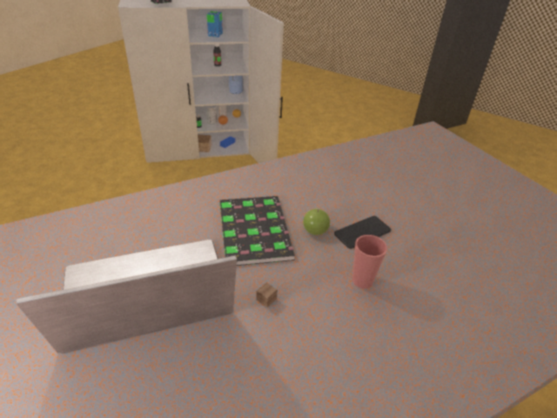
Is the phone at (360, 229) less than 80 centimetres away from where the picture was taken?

Nope

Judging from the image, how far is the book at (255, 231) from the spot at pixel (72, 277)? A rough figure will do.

~44 centimetres

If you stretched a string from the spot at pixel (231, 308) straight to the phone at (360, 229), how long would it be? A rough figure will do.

~43 centimetres

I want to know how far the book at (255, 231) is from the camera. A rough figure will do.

~108 centimetres

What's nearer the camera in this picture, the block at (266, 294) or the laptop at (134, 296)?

The laptop

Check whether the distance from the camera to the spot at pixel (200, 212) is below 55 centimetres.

Nope

